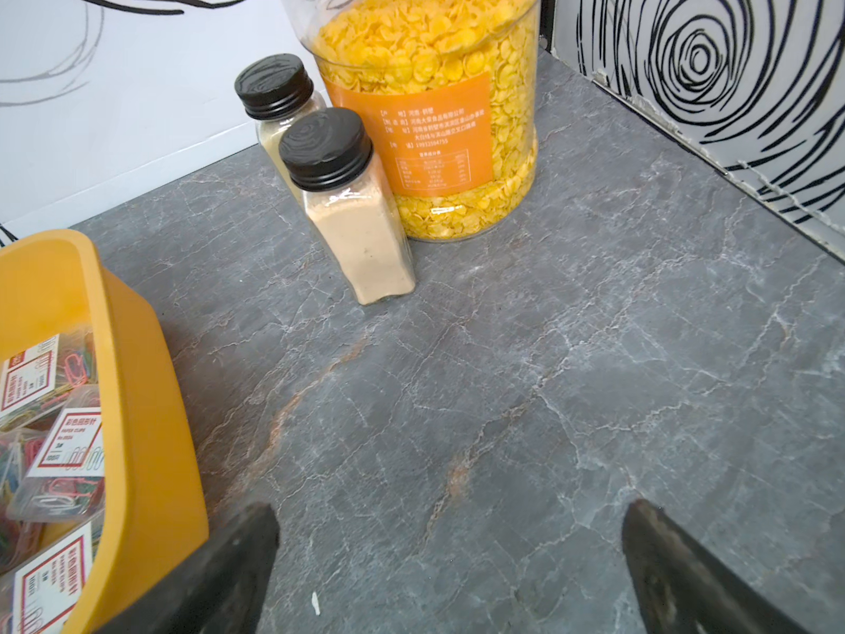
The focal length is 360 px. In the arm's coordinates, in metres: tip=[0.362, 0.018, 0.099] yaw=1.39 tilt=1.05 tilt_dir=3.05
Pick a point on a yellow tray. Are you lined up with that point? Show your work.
Yellow tray: pixel (39, 287)
Where the gripper would land, going straight down: (480, 539)
Error right in the picture: about -0.279 m
Error up in the picture: about 0.129 m
Picture right, in the arm's axes = (cos(yaw), sin(yaw)) = (cos(1.39), sin(1.39)) = (0.180, 0.984)
Picture up, in the arm's axes = (-sin(yaw), cos(yaw)) = (-0.984, 0.180)
Move = error right * picture right + error up * picture up = -0.279 * (0.180, 0.984) + 0.129 * (-0.984, 0.180) = (-0.177, -0.251) m
Target = tip + move = (0.362, 0.018) + (-0.177, -0.251) = (0.185, -0.233) m
Length of the move = sqrt((-0.177)^2 + (-0.251)^2) = 0.307 m
Lined up (within 0.02 m)? 0.307 >= 0.02, so no
